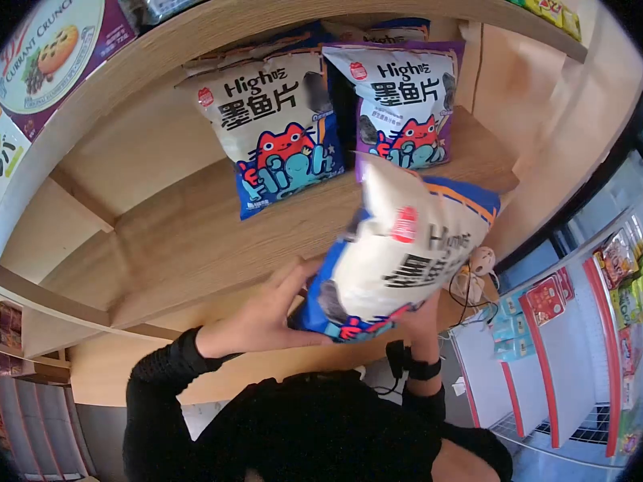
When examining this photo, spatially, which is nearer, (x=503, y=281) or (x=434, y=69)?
(x=434, y=69)

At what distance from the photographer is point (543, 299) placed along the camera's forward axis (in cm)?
51.9

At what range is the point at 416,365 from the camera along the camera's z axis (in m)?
0.335

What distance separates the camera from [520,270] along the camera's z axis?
110.3 centimetres

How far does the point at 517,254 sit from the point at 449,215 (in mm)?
1283

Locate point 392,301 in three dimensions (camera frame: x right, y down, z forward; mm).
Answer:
(62, 52, 203)

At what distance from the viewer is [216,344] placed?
0.782ft

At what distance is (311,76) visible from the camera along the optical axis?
263 mm

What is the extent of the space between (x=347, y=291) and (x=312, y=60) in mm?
277

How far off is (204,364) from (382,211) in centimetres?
25.7

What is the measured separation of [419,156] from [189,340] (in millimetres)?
413

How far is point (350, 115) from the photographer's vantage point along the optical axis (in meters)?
0.353

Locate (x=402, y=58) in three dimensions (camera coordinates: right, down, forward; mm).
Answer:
(106, -243, 247)

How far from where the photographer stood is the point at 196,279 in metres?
0.388

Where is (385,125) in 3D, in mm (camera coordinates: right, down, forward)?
(88, -160, 306)

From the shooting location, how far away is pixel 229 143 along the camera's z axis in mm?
282

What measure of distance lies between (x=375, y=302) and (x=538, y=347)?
80.8cm

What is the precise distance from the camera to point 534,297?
0.543 metres

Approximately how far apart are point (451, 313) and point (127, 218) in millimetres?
1202
